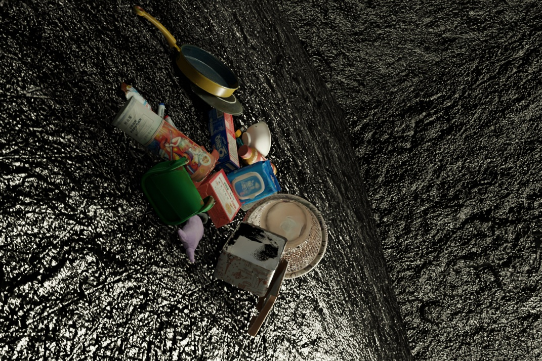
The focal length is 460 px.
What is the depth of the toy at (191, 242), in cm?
100.2
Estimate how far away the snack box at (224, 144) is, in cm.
132.5
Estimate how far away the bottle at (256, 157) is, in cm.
149.3
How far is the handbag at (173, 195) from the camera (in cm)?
94.0
